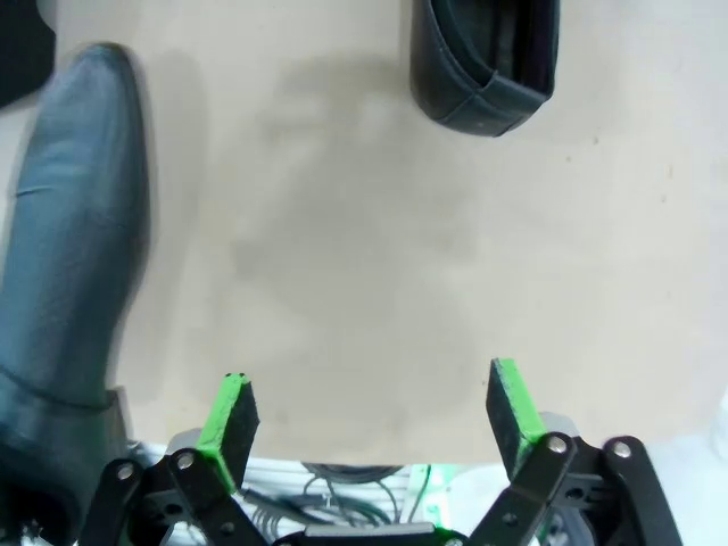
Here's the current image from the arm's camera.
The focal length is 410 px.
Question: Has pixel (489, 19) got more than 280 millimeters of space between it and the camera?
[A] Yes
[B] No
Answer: B

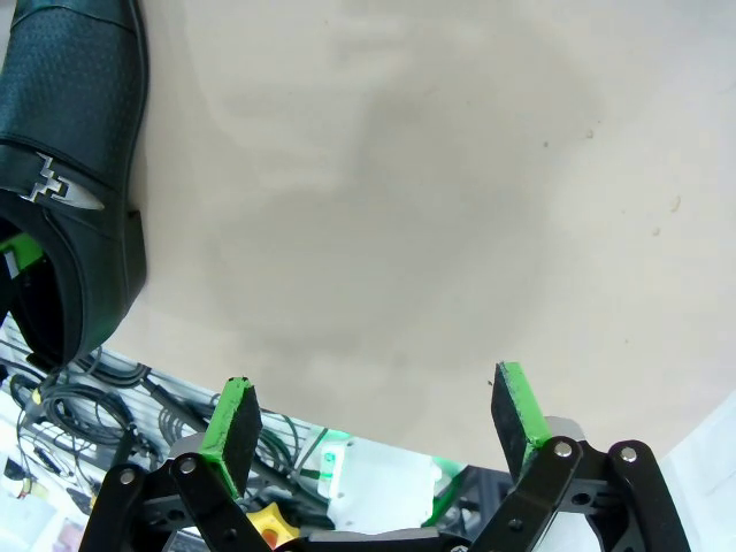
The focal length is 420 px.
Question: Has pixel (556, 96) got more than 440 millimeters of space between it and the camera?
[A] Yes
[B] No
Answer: B

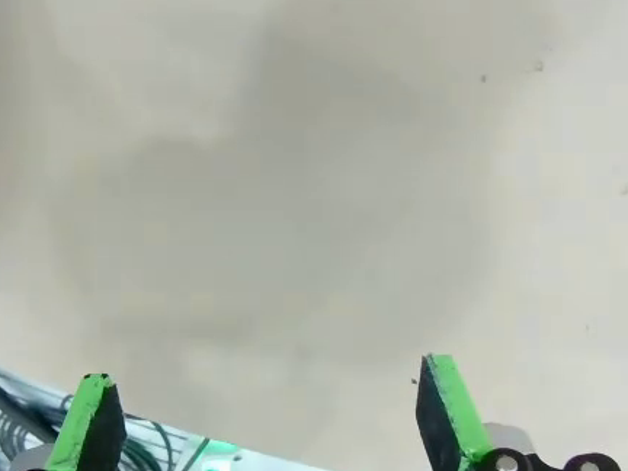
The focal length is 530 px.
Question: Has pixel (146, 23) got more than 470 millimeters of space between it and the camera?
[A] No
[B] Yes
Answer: A

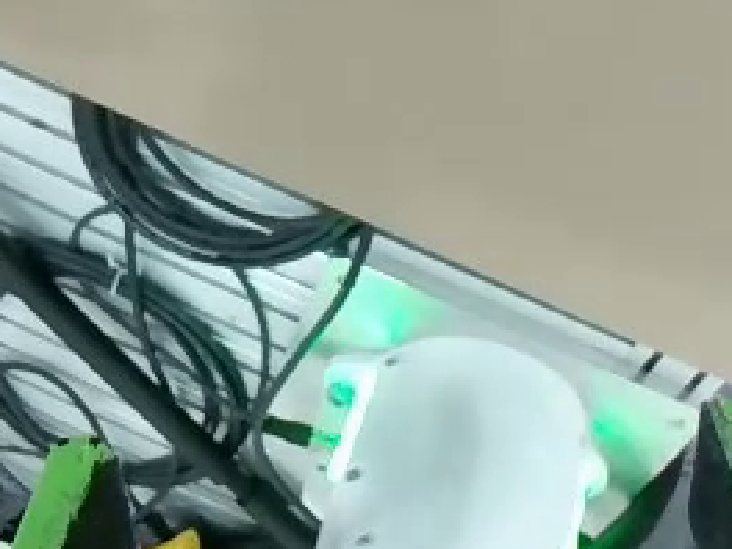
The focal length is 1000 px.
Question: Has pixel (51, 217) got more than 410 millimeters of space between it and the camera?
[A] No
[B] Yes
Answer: B

